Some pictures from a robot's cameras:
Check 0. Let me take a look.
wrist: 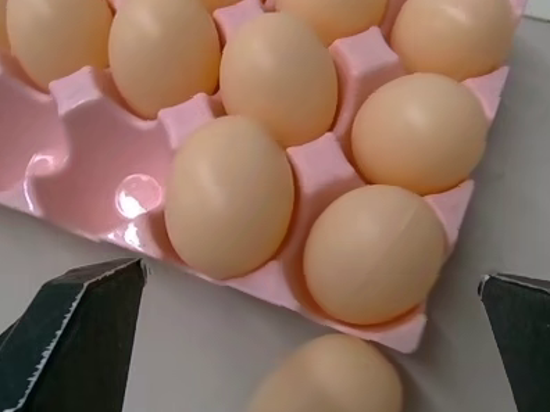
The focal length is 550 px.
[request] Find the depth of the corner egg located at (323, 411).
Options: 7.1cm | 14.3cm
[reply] 14.3cm
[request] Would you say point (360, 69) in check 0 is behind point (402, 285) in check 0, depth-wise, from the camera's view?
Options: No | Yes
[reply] Yes
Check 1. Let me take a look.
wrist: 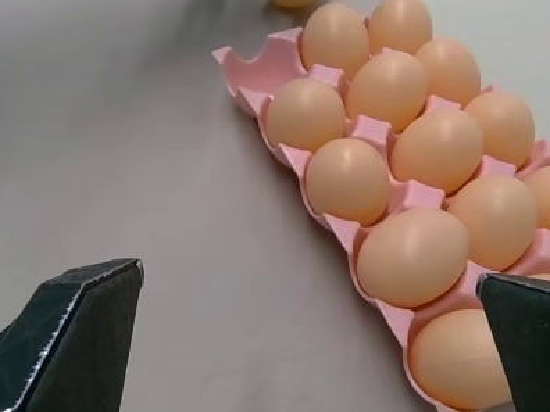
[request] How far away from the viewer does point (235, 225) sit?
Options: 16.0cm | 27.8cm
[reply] 27.8cm
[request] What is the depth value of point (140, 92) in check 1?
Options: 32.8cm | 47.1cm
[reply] 32.8cm
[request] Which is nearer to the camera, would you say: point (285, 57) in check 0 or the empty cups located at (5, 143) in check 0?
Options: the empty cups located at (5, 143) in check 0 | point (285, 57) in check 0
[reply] point (285, 57) in check 0
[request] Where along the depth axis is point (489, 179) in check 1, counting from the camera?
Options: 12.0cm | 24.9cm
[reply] 24.9cm
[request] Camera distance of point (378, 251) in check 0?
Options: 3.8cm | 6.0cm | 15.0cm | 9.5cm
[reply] 15.0cm
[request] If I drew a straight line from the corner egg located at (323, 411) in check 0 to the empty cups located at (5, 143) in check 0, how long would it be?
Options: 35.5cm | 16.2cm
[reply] 16.2cm
